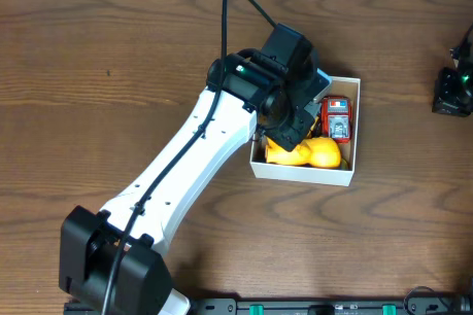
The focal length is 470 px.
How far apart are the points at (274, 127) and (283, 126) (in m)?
0.020
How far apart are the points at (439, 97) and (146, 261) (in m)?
0.575
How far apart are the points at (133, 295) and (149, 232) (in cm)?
5.7
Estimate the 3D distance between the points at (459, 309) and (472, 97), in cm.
33.7
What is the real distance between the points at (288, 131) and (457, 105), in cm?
31.8
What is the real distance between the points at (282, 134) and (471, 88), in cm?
32.6
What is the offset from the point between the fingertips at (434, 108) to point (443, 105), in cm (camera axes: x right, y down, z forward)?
-1.2, 0.0, -9.4
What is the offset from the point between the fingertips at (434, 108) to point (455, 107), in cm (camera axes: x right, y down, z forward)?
0.8, 0.3, -9.8
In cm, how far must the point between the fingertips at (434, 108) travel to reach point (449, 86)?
10.3
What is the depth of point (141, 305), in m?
0.425
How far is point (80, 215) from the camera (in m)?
0.417
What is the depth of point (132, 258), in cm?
40.1
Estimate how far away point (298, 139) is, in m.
0.680
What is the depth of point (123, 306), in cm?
42.7
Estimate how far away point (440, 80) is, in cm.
81.5
